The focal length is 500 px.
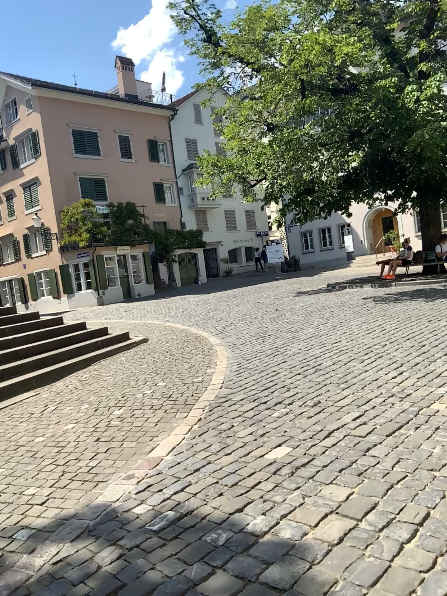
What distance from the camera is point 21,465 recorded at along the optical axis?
11.8 ft

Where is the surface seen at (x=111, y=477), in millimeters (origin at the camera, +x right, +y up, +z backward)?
(-757, -1216, -3334)

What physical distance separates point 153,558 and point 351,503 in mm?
1027

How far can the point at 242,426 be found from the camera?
394cm

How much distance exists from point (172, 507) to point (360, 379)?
99.5 inches

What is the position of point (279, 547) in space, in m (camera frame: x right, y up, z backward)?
(0.25, -1.14, -2.26)

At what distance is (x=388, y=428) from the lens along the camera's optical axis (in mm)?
3471

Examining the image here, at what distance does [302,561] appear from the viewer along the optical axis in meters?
2.14

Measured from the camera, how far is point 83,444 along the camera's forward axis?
3.94 meters

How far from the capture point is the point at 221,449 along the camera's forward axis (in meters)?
3.53

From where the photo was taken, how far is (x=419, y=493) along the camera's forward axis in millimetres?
2557

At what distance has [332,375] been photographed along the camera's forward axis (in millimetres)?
4992

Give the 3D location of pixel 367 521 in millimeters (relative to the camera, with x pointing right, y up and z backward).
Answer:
(683, -1072, -2361)

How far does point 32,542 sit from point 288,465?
4.97ft

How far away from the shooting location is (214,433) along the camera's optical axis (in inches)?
153

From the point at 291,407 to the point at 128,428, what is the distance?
139 cm
